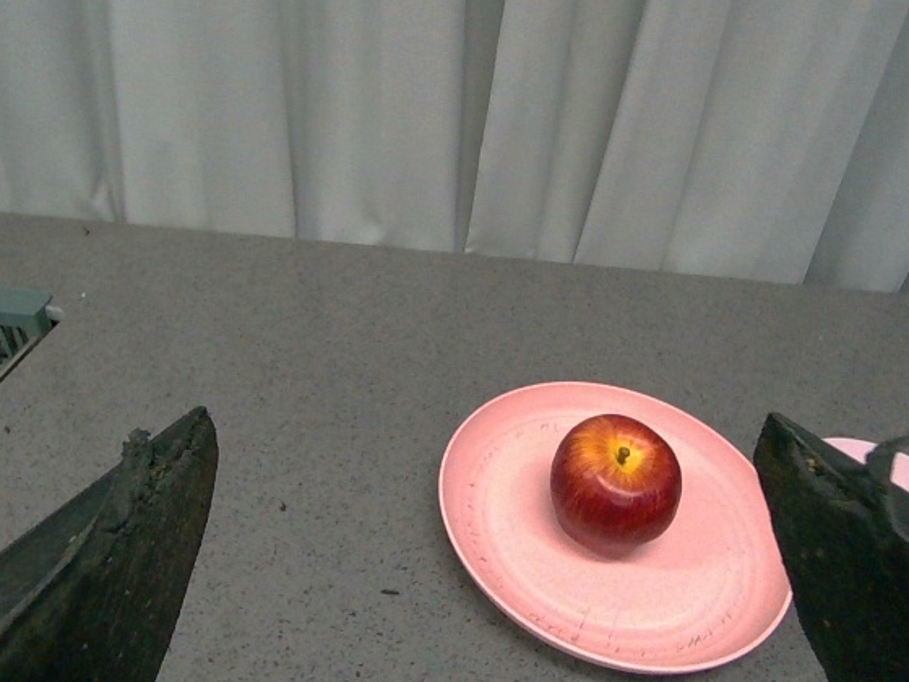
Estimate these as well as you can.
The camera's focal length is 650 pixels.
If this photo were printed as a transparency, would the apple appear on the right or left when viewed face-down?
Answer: left
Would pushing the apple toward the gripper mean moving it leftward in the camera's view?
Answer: yes
